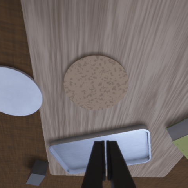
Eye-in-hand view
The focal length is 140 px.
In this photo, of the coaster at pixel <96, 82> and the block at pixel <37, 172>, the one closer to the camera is the coaster.
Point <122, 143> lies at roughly 28.1 cm from the camera.
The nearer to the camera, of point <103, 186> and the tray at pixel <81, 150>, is the tray at pixel <81, 150>.
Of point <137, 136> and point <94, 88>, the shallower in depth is point <94, 88>.
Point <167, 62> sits 17.9 cm from the camera.
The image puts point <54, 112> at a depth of 23.2 cm.
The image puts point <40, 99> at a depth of 21.2 cm.
